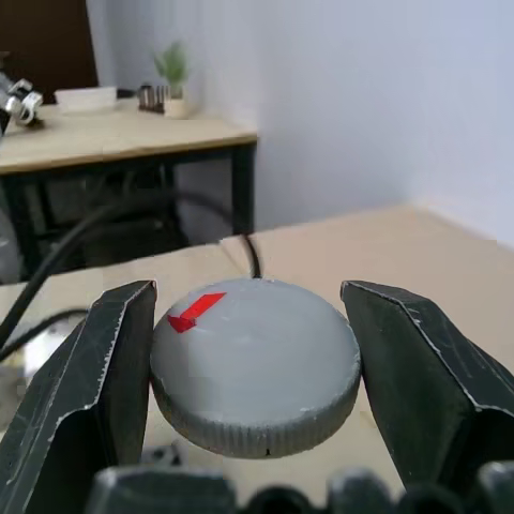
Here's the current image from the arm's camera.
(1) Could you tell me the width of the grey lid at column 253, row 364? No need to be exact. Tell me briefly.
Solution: Somewhere near 0.04 m.
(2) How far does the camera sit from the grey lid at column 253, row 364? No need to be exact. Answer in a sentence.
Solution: The grey lid at column 253, row 364 sits about 0.09 m away.
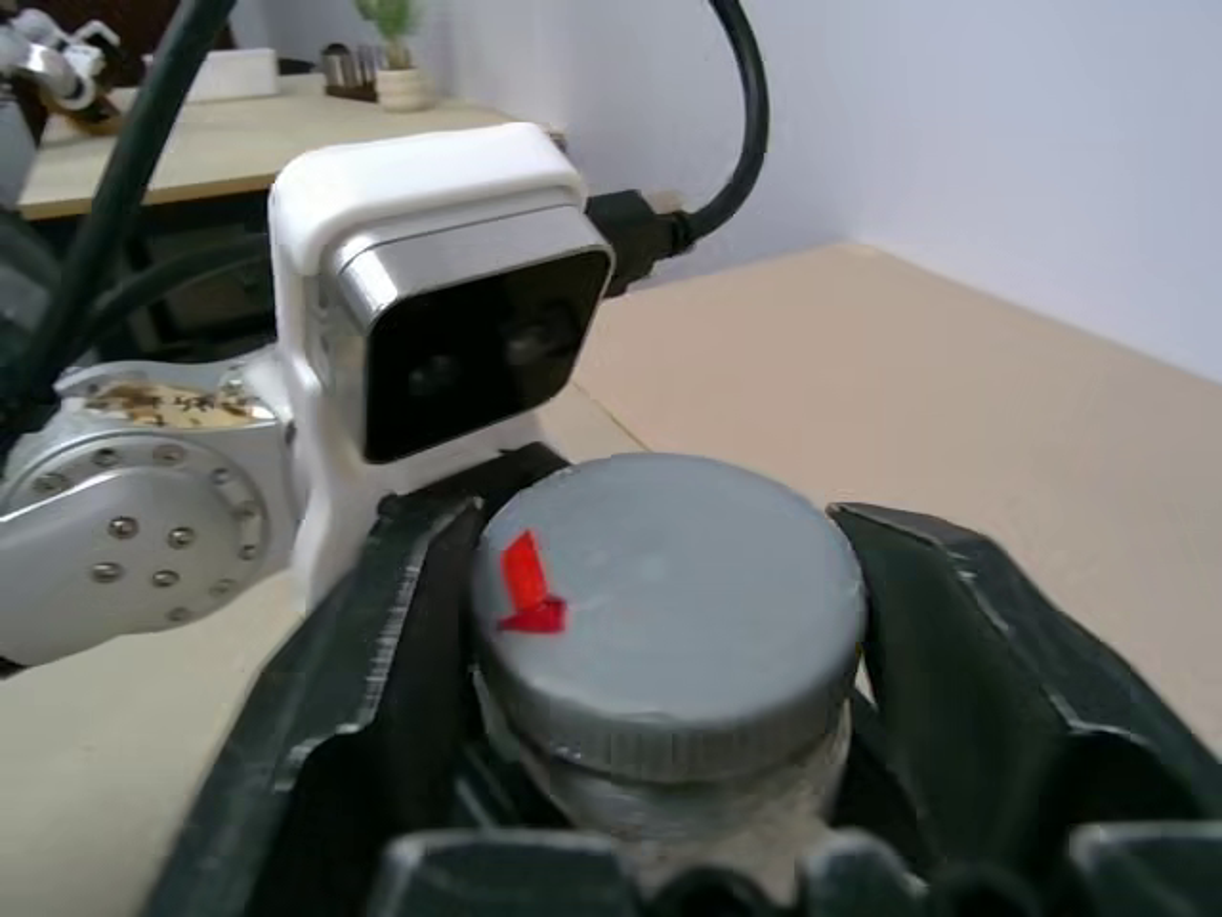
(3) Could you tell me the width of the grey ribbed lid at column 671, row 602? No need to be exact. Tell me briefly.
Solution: Somewhere near 0.04 m.
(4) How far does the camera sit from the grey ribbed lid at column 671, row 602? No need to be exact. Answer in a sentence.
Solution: The grey ribbed lid at column 671, row 602 sits about 0.08 m away.
